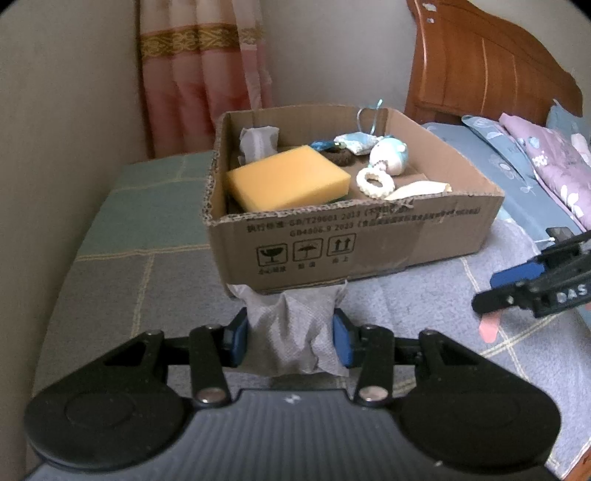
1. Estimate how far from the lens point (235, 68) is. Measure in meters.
0.538 meters
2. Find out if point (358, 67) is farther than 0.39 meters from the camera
yes
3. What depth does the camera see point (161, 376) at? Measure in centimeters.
7.1 centimeters
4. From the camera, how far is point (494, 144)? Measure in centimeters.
77.0 centimeters
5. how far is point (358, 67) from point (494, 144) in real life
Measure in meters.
0.617 meters
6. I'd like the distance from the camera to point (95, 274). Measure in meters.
0.220 meters
